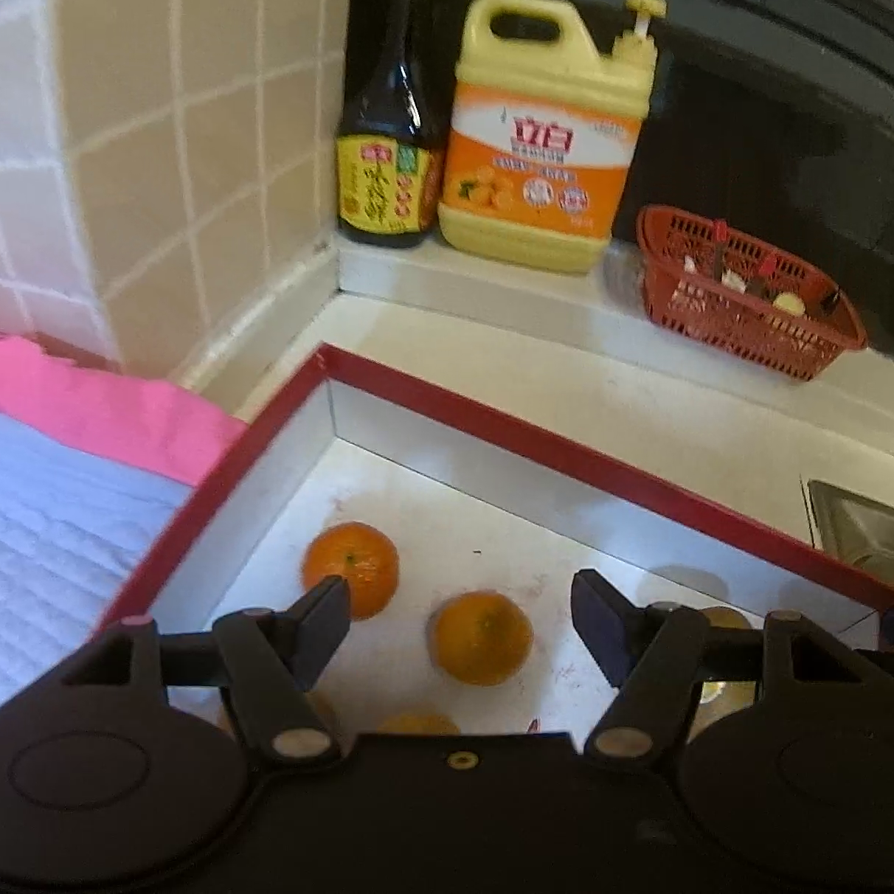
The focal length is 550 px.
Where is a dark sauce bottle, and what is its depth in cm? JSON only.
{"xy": [392, 133], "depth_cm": 35.8}
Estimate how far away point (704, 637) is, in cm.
8.8
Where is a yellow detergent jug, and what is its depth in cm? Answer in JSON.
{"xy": [547, 119], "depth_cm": 33.9}
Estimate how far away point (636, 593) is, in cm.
25.0
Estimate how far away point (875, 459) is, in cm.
41.7
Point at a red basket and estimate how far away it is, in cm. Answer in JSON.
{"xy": [687, 302], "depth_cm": 38.0}
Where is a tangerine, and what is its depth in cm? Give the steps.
Pixel: (355, 552)
Edge pixels: (313, 541), (394, 593)
Size in the image = √((394 - 313)² + (593 - 541)²) = 96 px
Actual size ≈ 4.0 cm
Depth = focal length × actual size / size in the image = 550 × 4.0 / 96 = 22.9 cm
